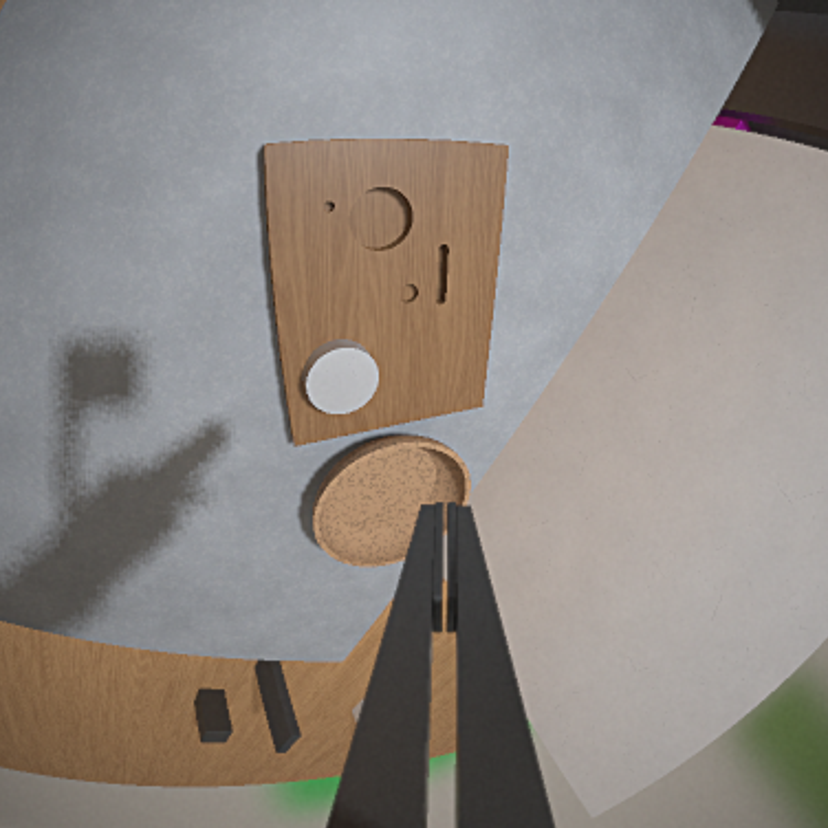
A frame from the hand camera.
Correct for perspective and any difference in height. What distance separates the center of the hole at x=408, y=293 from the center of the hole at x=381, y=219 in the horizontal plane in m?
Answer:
0.06 metres
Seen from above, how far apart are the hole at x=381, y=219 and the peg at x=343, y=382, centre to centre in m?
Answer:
0.11 metres
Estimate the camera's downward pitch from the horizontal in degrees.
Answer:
50°
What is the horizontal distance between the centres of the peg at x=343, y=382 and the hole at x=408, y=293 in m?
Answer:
0.08 metres
